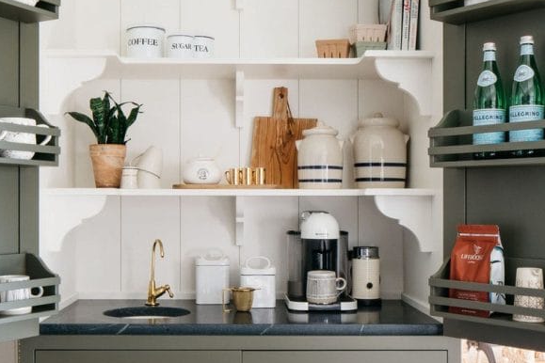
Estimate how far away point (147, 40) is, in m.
2.475
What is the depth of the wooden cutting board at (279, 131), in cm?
270.7
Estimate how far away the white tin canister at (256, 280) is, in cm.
247.5
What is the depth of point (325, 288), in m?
2.381
